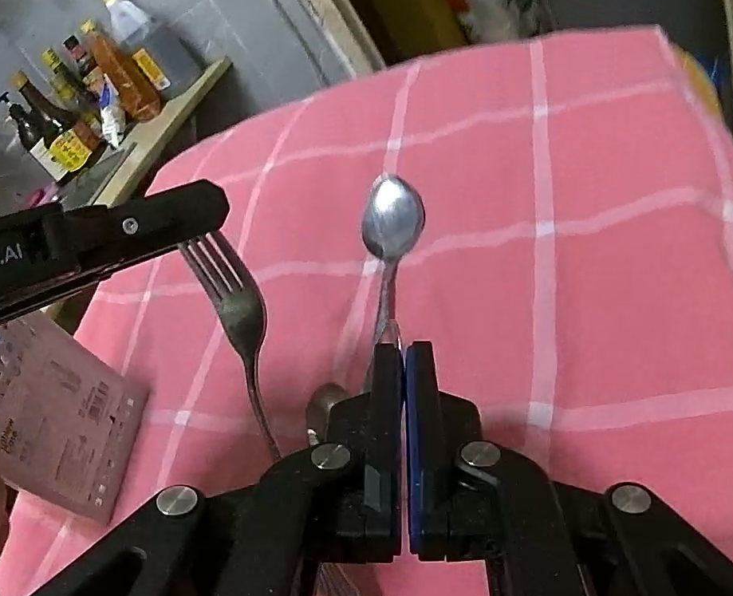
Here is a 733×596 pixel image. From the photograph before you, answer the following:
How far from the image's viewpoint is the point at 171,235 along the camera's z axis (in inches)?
5.92

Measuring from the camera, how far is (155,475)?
0.26 metres

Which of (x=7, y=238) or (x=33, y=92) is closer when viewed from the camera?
(x=7, y=238)

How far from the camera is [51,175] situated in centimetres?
91.4

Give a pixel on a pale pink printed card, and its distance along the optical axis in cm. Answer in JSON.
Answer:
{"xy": [69, 428], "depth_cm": 25.9}

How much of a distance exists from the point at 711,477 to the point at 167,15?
1.03m

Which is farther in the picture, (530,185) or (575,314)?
(530,185)

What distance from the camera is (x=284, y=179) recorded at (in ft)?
1.17

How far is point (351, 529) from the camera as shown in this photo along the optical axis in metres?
0.07

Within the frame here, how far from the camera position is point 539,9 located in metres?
1.40

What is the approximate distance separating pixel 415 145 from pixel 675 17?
3.428 feet

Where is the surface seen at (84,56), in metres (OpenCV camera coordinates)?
(-0.629, -0.502, 0.850)

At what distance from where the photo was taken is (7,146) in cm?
89.0

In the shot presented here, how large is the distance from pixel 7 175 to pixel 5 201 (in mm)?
61

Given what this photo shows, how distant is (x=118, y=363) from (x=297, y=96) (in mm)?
699

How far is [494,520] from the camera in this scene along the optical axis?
0.07 metres

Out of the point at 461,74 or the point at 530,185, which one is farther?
the point at 461,74

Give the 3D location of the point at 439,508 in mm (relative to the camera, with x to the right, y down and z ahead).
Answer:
(11, 35, 74)
